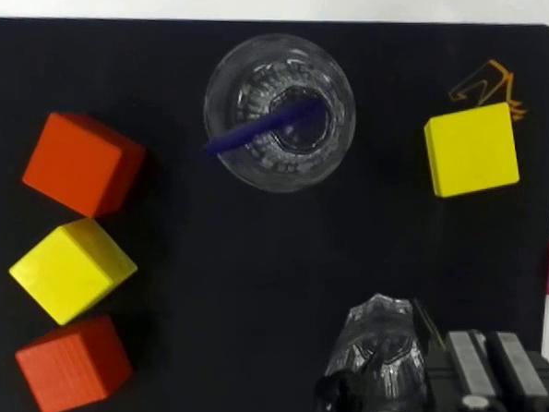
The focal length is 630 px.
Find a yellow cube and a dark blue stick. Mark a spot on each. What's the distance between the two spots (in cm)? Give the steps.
Yellow cube: pixel (76, 265), depth ≈ 41.5 cm
Dark blue stick: pixel (314, 106), depth ≈ 41.3 cm
Difference across the image ≈ 18.8 cm
Depth difference = 41.5 − 41.3 = 0.2 cm
Straight-line distance = √(difference across the image² + depth difference²) = √(18.8² + 0.2²) = 18.8 cm
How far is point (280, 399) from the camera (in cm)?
49.2
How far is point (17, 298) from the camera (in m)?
0.474
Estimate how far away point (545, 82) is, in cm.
43.3
